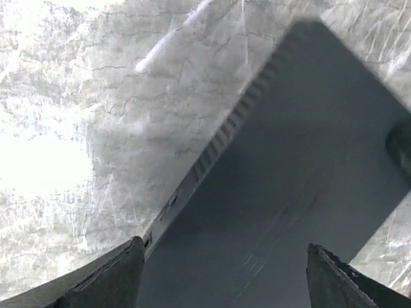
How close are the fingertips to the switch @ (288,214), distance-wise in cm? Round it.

5 centimetres

